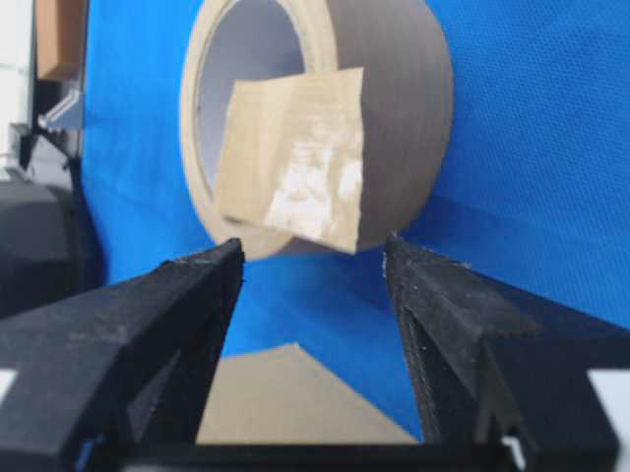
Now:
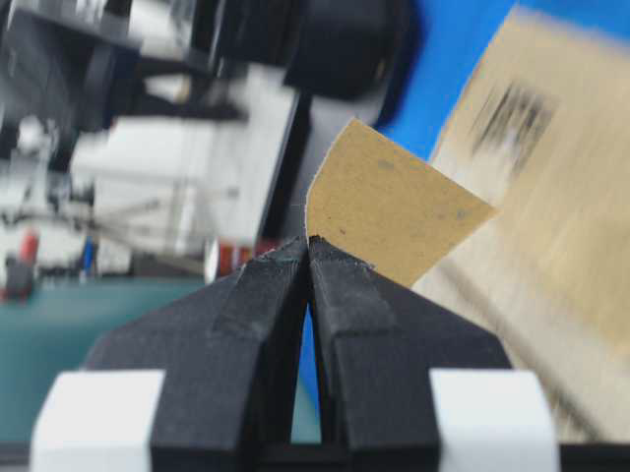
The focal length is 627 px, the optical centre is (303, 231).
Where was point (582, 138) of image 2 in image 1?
out of view
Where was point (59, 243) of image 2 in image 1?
out of view
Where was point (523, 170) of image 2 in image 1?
out of view
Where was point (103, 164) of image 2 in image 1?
out of view
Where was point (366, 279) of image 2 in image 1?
on the gripper
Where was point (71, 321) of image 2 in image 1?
out of view
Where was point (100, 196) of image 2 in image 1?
out of view
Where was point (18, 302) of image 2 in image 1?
out of view
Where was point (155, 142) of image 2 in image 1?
out of view
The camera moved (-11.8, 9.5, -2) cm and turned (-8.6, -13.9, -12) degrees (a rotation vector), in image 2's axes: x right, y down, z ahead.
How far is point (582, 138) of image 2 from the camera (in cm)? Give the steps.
Same point in image 1: out of view, so can't triangulate
Depth by eye ≈ 20.1 cm
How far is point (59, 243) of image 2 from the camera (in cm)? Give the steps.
Same point in image 1: out of view, so can't triangulate
Depth by eye ≈ 353.8 cm
